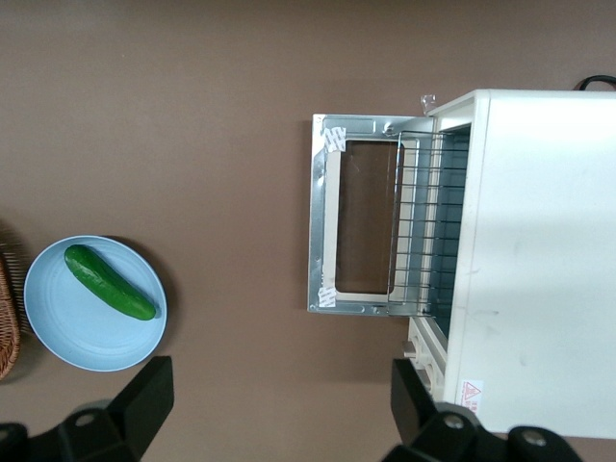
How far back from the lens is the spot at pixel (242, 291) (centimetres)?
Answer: 59.5
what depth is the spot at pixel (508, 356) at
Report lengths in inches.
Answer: 15.0
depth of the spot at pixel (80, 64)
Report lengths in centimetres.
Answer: 53.2
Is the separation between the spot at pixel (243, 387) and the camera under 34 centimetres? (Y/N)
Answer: N
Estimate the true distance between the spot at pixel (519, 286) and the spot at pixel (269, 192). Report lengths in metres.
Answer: 0.355
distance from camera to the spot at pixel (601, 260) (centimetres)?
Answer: 35.8
